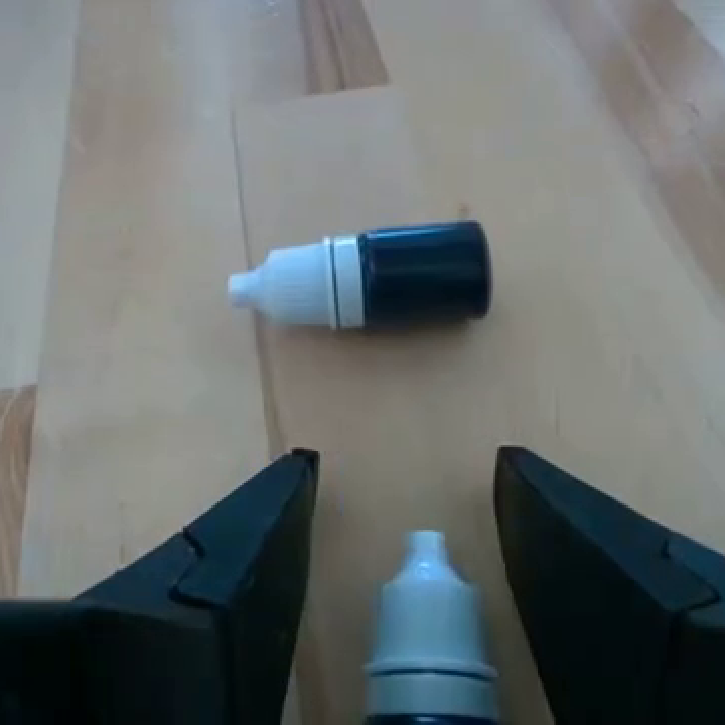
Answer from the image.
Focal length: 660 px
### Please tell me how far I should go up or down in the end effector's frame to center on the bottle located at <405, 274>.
0.032 m up

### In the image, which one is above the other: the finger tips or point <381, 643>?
The finger tips

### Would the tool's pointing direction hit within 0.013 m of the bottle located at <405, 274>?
No

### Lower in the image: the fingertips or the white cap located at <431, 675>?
The white cap located at <431, 675>

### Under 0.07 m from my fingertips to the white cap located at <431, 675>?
Yes

